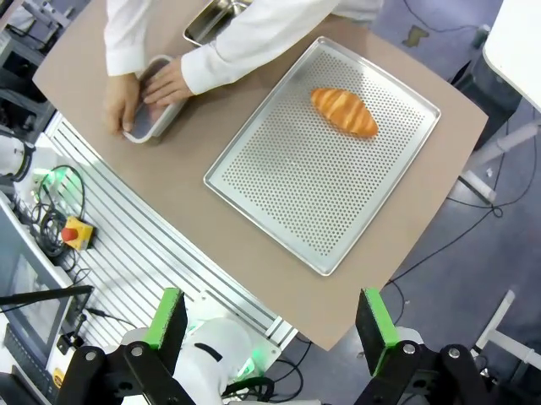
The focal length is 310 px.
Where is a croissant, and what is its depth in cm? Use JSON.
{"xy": [342, 107], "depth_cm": 52.9}
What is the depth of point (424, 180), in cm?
54.3
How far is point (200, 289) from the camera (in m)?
0.727
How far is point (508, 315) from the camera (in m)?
1.242
